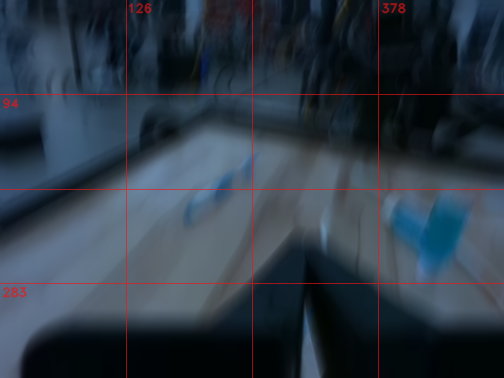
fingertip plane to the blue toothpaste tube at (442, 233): 148 mm
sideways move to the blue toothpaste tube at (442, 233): 125 mm right
